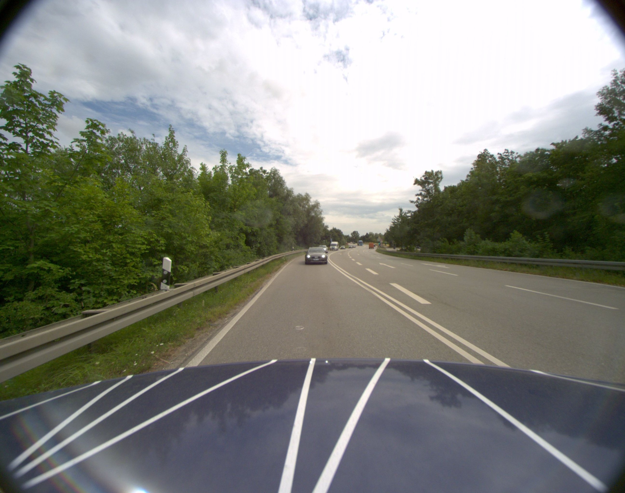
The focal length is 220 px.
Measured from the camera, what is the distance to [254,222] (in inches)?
706

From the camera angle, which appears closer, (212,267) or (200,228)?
(200,228)

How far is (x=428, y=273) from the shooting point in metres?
12.7

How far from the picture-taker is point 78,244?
406 centimetres

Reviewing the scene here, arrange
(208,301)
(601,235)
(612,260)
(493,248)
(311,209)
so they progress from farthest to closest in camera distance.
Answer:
(311,209) → (493,248) → (601,235) → (612,260) → (208,301)

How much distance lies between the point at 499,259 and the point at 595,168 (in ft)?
31.1

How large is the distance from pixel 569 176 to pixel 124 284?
31.5 metres

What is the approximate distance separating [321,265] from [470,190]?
749 inches

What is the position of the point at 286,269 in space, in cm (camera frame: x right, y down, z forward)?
(-193, 145, 1551)

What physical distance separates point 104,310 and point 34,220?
2.18 metres

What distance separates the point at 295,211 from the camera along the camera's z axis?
137ft

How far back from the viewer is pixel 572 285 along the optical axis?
8.26m

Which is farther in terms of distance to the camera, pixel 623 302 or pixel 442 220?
pixel 442 220

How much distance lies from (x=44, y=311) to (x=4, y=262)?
1334 mm

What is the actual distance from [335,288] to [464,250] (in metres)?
16.9

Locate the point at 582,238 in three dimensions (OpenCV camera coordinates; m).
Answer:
(23.69, -0.91, 19.31)

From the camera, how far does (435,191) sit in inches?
1058

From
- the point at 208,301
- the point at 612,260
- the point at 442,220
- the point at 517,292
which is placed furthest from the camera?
the point at 442,220

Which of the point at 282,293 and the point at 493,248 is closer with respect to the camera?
the point at 282,293

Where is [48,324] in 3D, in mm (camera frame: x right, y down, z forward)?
(-4338, 1227, 3585)

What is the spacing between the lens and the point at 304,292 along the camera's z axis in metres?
7.77

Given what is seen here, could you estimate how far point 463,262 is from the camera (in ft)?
55.4

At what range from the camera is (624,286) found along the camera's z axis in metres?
7.45
